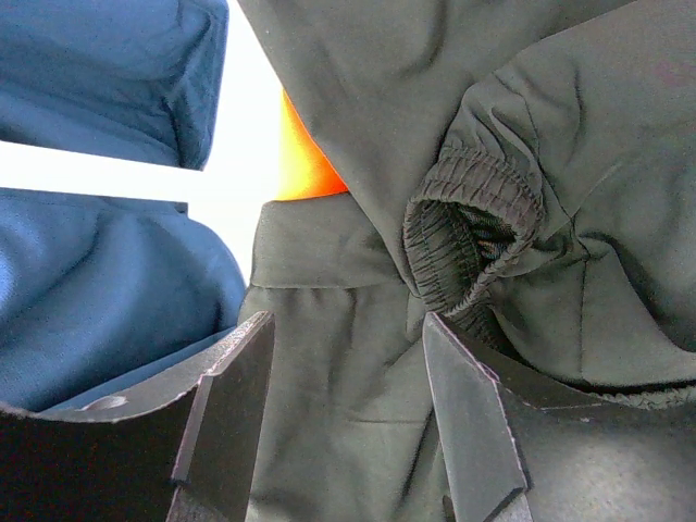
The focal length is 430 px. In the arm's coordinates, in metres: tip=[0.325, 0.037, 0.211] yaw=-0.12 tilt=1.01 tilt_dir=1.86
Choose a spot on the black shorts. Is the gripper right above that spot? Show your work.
Black shorts: pixel (522, 131)
Going straight down, the gripper lands at: (448, 302)
Offset right in the picture ≈ 0.044 m
Offset up in the picture ≈ 0.082 m
Picture right, in the arm's axes = (cos(yaw), sin(yaw)) = (cos(-0.12), sin(-0.12)) = (0.993, -0.120)
Picture up, in the arm's axes = (-sin(yaw), cos(yaw)) = (0.120, 0.993)
Move = offset right × picture right + offset up × picture up = 0.044 × (0.993, -0.120) + 0.082 × (0.120, 0.993) = (0.054, 0.076) m
New position = tip + move = (0.325, 0.037) + (0.054, 0.076) = (0.379, 0.113) m
Distance to move = √(0.054² + 0.076²) = 0.093 m
Lined up (within 0.02 m)? 0.093 ≥ 0.02, so no
